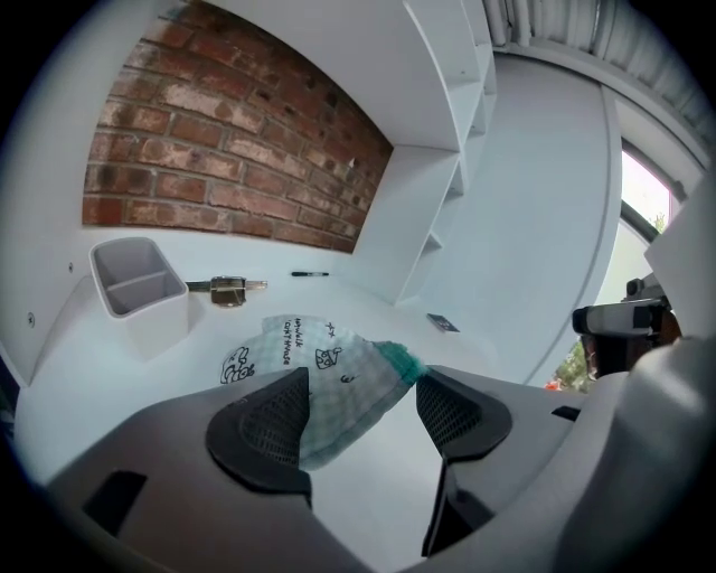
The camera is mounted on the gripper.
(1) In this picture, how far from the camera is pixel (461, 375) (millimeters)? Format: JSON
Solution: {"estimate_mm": 70}
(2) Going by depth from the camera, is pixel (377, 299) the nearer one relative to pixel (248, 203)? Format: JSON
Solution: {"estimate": false}
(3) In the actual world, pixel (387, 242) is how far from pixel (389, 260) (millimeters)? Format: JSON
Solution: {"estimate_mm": 58}
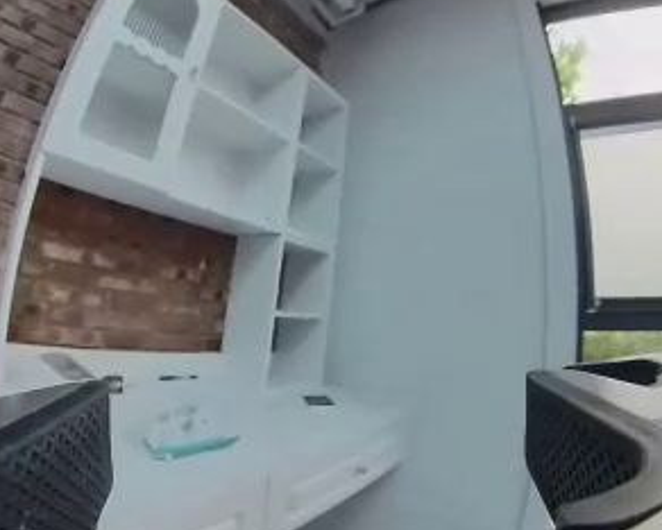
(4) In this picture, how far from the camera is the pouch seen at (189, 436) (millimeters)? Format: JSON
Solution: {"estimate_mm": 580}
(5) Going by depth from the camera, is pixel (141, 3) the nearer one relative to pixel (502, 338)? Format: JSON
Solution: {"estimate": true}
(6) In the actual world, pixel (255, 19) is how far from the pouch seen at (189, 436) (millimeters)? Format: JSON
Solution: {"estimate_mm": 1638}
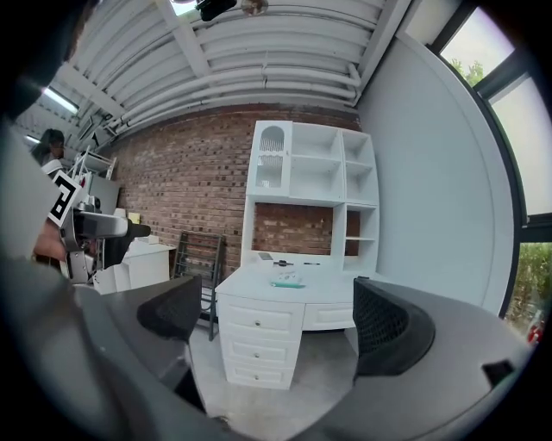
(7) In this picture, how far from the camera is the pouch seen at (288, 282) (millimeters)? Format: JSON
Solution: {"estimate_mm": 609}
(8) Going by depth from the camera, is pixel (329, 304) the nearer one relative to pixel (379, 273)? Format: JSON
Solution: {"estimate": true}
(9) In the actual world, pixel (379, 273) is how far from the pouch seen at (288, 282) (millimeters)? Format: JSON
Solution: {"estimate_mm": 752}
